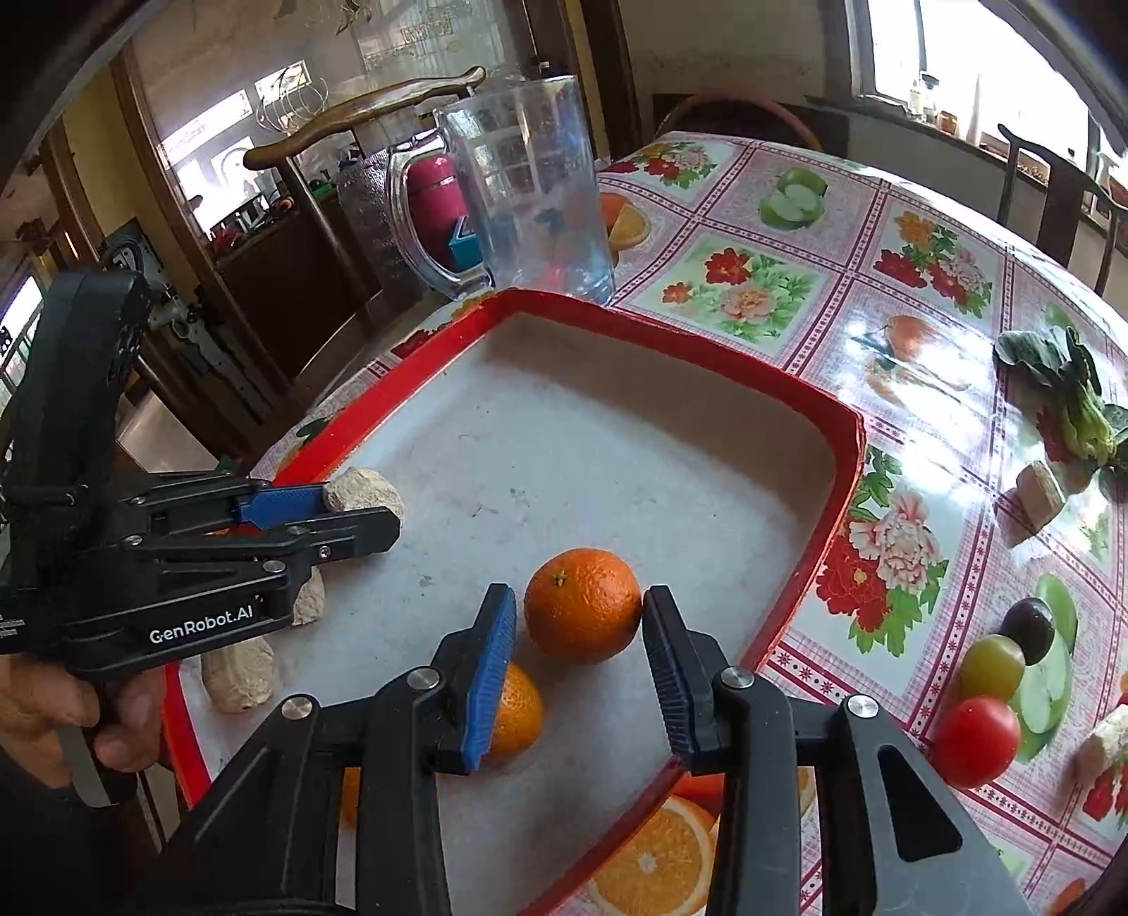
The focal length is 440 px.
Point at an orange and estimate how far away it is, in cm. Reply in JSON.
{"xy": [581, 599], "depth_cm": 11.3}
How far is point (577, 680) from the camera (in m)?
0.13
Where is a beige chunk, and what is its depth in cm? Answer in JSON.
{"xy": [358, 487], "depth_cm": 16.3}
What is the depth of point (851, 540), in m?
0.14
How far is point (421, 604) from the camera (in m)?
0.16
